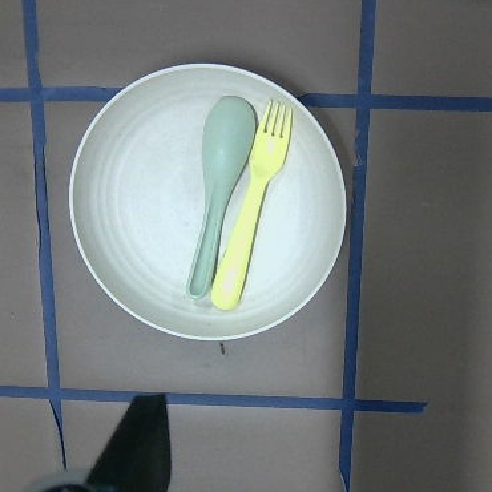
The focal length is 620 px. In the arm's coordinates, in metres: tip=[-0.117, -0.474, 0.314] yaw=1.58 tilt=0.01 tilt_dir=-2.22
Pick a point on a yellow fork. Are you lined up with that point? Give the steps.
Yellow fork: pixel (269, 146)
Spot straight below the gripper: (337, 228)
Gap right in the image ≈ -0.047 m
Gap up in the image ≈ 0.059 m
Image right, in the arm's axes = (cos(yaw), sin(yaw)) = (cos(1.58), sin(1.58)) = (-0.009, 1.000)
Image up, in the arm's axes = (-sin(yaw), cos(yaw)) = (-1.000, -0.009)
Move = gap right · image right + gap up · image up = -0.047 · (-0.009, 1.000) + 0.059 · (-1.000, -0.009) = (-0.059, -0.048) m
Target = tip + move = (-0.117, -0.474) + (-0.059, -0.048) = (-0.176, -0.522) m
Length of the move = √((-0.059)² + (-0.048)²) = 0.076 m
Lined up (within 0.02 m)? 0.076 ≥ 0.02, so no
